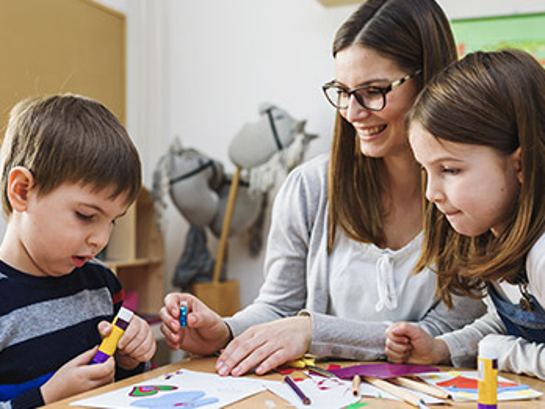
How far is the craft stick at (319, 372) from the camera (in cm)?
105.5
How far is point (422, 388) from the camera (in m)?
0.92
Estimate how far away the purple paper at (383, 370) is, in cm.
104.1
